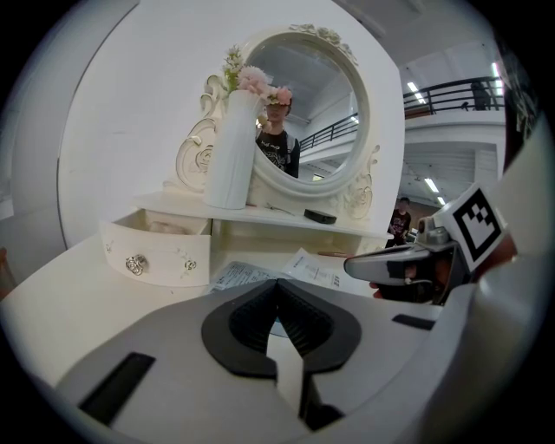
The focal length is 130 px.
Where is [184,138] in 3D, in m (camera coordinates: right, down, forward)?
(-0.225, -0.199, 0.249)

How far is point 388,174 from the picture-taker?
48.9 cm

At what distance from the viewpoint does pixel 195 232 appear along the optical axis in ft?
0.688

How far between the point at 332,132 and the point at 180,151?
4.944m

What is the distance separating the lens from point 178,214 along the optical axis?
18.9 cm

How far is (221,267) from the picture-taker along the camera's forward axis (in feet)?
0.676

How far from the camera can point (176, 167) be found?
0.851ft

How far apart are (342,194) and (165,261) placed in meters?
0.477

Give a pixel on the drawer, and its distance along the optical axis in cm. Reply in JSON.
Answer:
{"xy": [156, 253], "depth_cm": 11.9}

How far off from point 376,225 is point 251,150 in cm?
63.9

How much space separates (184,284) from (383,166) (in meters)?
0.738

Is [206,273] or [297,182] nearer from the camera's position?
[206,273]

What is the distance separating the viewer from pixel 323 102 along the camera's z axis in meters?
3.582

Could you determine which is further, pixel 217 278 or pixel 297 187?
pixel 297 187

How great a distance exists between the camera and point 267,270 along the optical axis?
0.746ft

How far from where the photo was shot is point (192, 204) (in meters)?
0.219

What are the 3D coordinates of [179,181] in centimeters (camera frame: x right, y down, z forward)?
(-23.5, -9.2, 26.9)

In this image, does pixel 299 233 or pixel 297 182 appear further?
pixel 299 233
